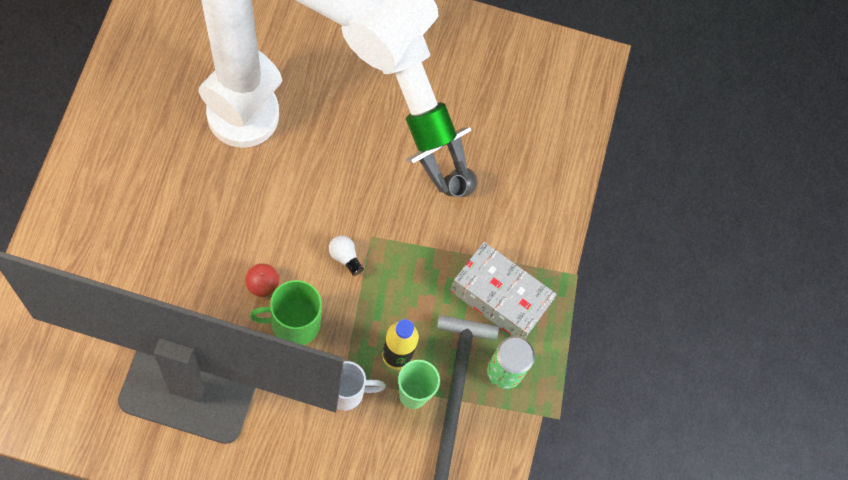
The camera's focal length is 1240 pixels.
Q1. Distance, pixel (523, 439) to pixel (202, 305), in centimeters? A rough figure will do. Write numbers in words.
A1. sixty-two centimetres

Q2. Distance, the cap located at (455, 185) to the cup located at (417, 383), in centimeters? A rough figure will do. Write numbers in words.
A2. forty-one centimetres

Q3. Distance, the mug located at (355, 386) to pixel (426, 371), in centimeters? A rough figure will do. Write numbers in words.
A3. fourteen centimetres

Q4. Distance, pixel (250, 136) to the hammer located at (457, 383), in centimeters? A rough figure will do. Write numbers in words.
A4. sixty centimetres

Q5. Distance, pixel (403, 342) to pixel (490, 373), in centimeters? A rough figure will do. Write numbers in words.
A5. twenty centimetres

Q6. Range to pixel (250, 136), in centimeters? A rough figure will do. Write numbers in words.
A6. two hundred thirty-two centimetres

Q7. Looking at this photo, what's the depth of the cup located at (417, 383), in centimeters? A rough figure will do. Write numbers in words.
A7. two hundred twenty-two centimetres

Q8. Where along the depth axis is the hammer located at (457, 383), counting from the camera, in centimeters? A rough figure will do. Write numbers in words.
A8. two hundred twenty centimetres

